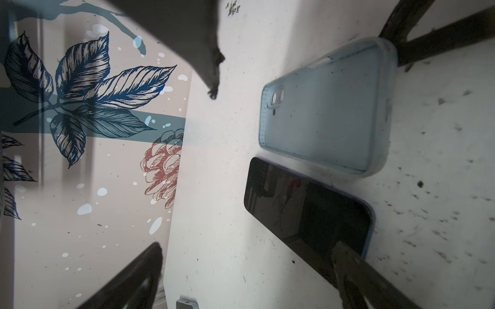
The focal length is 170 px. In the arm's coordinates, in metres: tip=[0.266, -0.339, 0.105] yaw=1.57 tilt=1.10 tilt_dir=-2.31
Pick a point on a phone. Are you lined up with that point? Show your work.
Phone: pixel (308, 211)
Going straight down, the gripper lands at: (334, 227)
Gap right in the image ≈ -0.024 m
Gap up in the image ≈ 0.010 m
Image right, in the arm's axes = (cos(yaw), sin(yaw)) = (cos(1.57), sin(1.57)) = (0.001, 1.000)
Image up, in the arm's axes = (-sin(yaw), cos(yaw)) = (-1.000, 0.001)
Move = gap right × image right + gap up × image up = -0.024 × (0.001, 1.000) + 0.010 × (-1.000, 0.001) = (-0.010, -0.024) m
Goal = tip + move = (0.266, -0.339) + (-0.010, -0.024) = (0.256, -0.363) m
Distance to move = √((-0.010)² + (-0.024)²) = 0.026 m
Lined up (within 0.02 m)? 0.026 ≥ 0.02, so no
